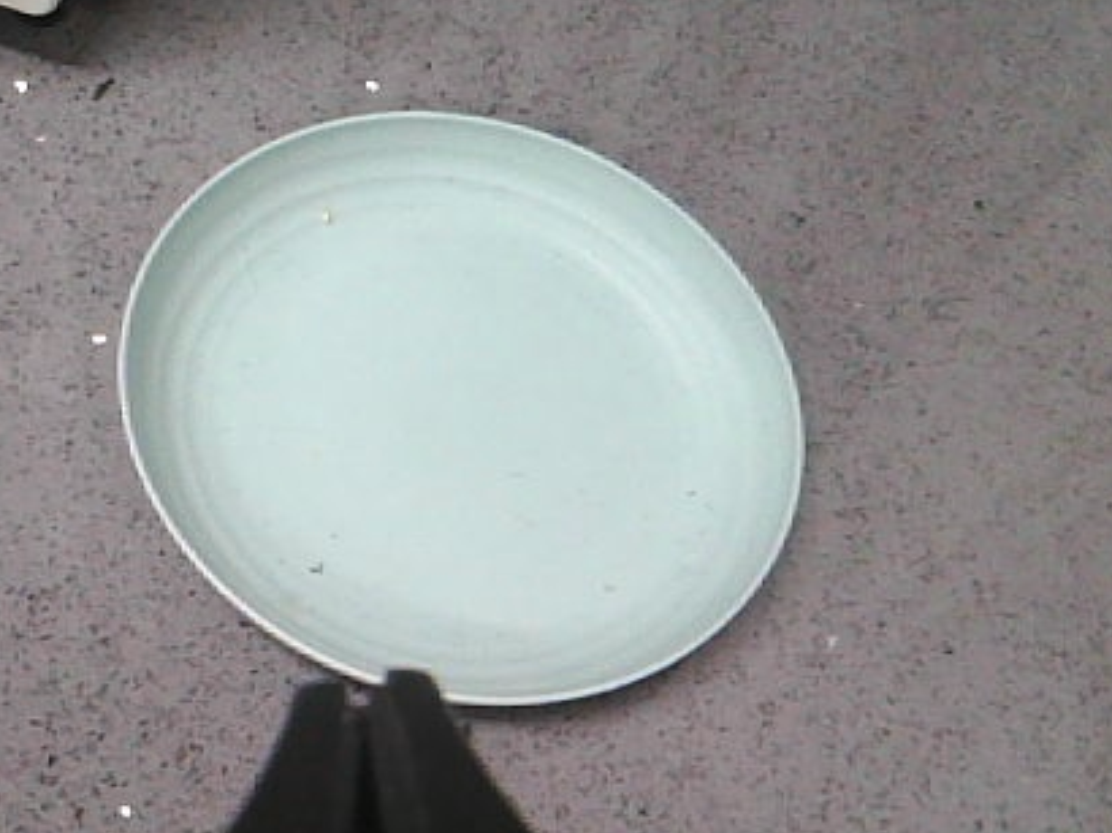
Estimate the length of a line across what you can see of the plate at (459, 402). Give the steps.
Real span ≈ 19.8 cm
Edges: (125, 326), (798, 489)
Span in the image = √((798 − 125)² + (489 − 326)²) = 692 px
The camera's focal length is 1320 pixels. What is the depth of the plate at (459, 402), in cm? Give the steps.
Distance from the camera = focal length × real span / span in the image = 1320 × 19.8 / 692 = 37.8 cm
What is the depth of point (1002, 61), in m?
0.54
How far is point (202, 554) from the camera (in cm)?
34.6
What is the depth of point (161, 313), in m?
0.39
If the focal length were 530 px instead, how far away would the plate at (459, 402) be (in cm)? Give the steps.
Distance from the camera = focal length × real span / span in the image = 530 × 19.8 / 692 = 15.2 cm
